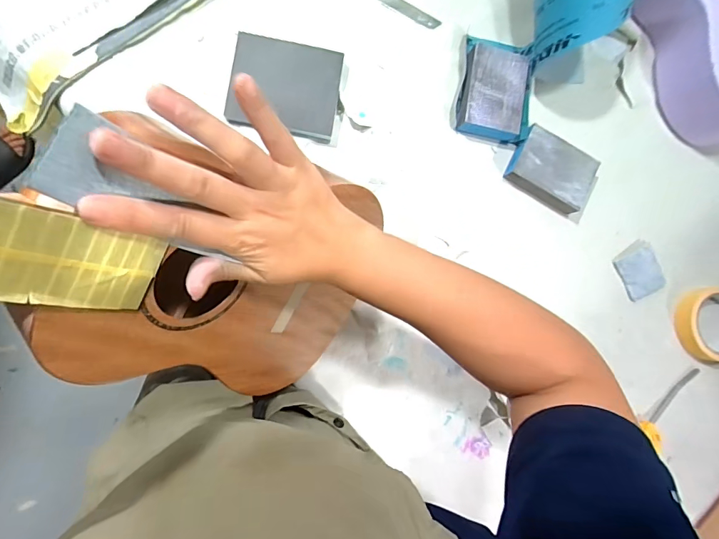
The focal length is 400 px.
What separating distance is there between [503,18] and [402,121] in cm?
19.4

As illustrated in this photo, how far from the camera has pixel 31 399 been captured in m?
1.103

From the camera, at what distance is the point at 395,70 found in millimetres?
496

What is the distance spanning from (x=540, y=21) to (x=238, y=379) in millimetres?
499

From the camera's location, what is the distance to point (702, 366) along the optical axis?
0.507 meters

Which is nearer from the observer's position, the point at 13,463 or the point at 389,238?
the point at 389,238

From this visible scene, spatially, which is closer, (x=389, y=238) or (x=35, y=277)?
(x=35, y=277)

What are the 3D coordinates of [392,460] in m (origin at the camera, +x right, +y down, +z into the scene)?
(0.038, 0.216, 0.458)

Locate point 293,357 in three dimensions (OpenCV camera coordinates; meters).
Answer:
(-0.063, 0.084, 0.386)

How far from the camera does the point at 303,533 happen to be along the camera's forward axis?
181mm

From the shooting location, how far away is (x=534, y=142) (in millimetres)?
487

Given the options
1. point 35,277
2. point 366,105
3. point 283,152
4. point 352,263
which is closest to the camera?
point 35,277

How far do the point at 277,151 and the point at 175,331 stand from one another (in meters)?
0.133

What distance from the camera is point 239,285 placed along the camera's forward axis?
286 mm

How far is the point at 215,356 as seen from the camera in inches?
11.76

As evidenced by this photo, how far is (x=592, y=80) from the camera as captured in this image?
53.0 centimetres

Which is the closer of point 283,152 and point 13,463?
point 283,152

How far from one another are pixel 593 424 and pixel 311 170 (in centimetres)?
24.2

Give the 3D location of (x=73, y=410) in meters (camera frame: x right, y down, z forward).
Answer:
(-0.811, 0.399, 1.144)

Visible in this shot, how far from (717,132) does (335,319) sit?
559 mm

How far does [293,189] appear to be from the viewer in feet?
0.805

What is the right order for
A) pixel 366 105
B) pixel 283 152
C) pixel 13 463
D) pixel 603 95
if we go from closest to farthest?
pixel 283 152 < pixel 366 105 < pixel 603 95 < pixel 13 463

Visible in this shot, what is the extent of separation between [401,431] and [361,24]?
0.486 metres
